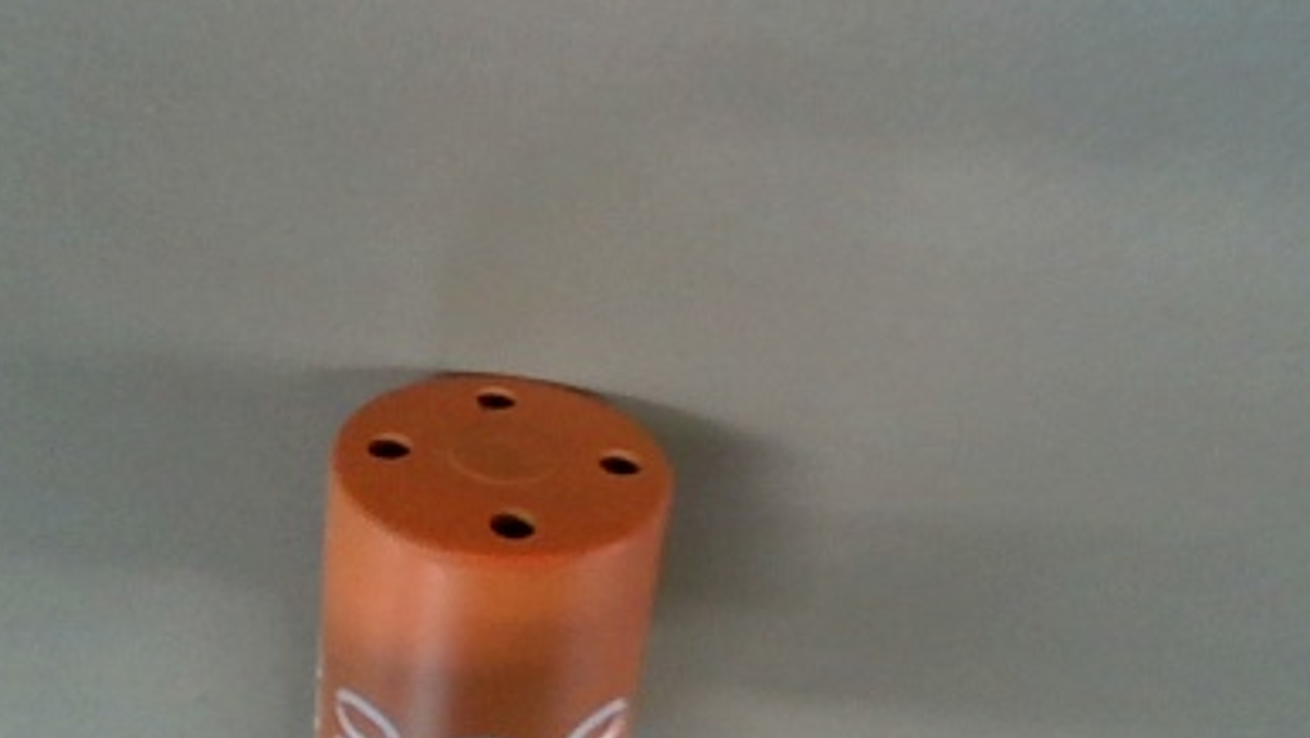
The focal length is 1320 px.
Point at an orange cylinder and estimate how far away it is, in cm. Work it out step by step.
Location: (495, 506)
Edge pixels: (322, 671), (631, 702)
Span in pixels = √((631 - 322)² + (702 - 671)²) = 311 px
True span ≈ 4.2 cm
Distance from the camera = focal length · true span / span in pixels = 1320 · 4.2 / 311 = 17.8 cm
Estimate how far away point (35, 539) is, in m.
0.21
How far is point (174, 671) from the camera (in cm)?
21.8
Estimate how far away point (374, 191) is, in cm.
17.9
